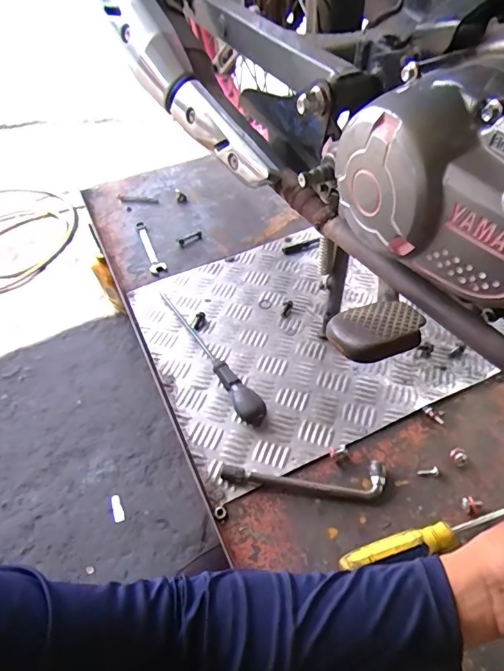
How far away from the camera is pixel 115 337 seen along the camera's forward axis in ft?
4.082

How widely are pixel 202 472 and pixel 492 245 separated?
0.384m

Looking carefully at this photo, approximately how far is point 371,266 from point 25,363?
105.5 cm

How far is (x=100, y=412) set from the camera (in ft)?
3.529

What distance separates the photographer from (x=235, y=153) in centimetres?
48.0

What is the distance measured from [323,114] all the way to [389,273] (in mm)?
161

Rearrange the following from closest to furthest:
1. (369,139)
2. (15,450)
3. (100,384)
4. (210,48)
(369,139), (210,48), (15,450), (100,384)

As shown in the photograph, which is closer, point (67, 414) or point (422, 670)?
point (422, 670)

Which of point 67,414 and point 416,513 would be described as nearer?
point 416,513

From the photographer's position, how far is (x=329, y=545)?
45.2 centimetres

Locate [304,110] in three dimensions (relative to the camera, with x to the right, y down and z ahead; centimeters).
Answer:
(4.8, -20.5, 40.2)

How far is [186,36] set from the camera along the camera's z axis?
60.2cm

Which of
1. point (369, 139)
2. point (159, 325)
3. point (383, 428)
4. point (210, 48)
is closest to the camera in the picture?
point (369, 139)

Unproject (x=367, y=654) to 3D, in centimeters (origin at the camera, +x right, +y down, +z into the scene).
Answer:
(8.2, 22.9, 31.6)

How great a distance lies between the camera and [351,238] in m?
0.421

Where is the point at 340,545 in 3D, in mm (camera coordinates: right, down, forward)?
(90, 215, 452)

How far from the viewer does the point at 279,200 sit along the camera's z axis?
2.980ft

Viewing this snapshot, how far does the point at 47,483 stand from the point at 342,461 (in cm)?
74.1

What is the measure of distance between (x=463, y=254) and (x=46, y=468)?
98.7 centimetres

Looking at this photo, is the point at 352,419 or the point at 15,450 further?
the point at 15,450

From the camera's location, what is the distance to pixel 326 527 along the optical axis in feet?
1.527

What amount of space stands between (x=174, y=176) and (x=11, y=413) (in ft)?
2.330

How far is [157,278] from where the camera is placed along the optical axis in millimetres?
753
